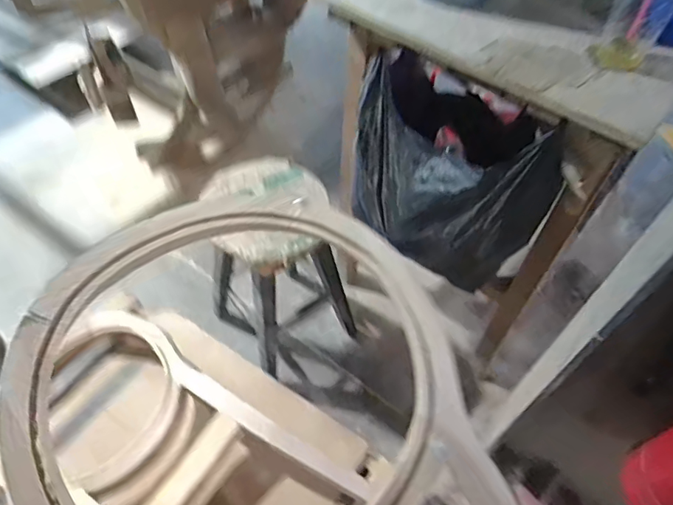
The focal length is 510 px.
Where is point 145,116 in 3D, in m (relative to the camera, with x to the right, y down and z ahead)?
(-0.675, -0.482, 1.823)

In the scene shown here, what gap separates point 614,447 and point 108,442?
1132mm

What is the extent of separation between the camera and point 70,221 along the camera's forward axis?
5.921ft

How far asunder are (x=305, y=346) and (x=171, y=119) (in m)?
1.023

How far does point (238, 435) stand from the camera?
116.2 cm

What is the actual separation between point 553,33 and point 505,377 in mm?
957

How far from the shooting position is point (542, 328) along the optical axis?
154.5 cm

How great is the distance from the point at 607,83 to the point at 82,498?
1209mm

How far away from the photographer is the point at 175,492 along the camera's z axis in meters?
1.094

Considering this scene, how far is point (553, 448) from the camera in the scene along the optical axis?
1.109 m

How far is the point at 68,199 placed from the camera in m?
1.848

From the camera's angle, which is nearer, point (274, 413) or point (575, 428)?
point (575, 428)

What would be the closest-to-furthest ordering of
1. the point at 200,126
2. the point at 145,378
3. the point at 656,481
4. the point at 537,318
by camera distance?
1. the point at 656,481
2. the point at 145,378
3. the point at 537,318
4. the point at 200,126

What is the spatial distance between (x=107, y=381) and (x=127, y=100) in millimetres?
920

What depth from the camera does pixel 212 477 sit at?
1.130 m

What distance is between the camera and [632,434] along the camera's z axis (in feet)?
3.069

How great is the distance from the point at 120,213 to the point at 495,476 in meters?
1.643

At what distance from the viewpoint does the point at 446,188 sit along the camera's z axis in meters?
0.939

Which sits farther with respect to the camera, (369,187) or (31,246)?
(31,246)

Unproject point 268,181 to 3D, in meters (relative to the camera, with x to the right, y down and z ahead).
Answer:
(-0.158, -0.164, 1.190)

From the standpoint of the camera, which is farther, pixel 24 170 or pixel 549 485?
pixel 24 170

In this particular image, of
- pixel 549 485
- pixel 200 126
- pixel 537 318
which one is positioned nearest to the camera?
pixel 549 485

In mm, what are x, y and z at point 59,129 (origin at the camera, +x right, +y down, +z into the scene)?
(-1087, -482, 2027)
